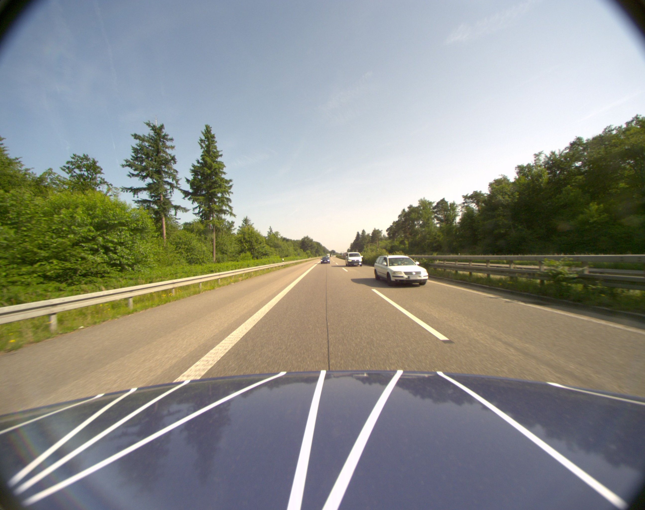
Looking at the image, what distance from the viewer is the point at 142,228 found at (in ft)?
35.8

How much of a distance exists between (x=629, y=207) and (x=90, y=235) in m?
49.6

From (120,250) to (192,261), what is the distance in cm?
2993

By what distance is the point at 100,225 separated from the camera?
918 centimetres

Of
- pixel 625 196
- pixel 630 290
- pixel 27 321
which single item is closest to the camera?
pixel 27 321

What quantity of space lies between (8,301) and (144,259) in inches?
245

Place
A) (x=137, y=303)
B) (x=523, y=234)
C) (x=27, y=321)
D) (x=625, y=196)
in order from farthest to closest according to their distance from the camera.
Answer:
(x=523, y=234), (x=625, y=196), (x=137, y=303), (x=27, y=321)

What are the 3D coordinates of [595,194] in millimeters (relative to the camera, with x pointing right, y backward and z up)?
(41318, -34417, 9510)

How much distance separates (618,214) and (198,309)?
4507 cm

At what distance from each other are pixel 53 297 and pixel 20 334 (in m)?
1.83

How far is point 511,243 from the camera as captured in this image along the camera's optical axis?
3764 cm

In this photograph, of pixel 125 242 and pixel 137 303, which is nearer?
pixel 137 303

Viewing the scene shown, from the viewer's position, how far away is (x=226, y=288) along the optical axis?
12805 mm

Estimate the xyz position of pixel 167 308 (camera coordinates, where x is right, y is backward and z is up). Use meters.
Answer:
(-5.48, -7.94, -1.78)

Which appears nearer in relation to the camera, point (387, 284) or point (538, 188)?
point (387, 284)

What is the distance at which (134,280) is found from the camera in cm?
970

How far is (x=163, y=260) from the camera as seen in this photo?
95.4 feet

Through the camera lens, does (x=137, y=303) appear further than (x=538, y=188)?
No

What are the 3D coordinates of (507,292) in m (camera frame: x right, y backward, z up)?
(6.76, -8.32, -1.29)

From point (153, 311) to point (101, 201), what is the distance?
631cm

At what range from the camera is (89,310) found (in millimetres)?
5791

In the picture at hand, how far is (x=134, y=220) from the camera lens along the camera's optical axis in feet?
36.7

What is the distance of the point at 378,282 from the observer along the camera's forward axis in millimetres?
13524
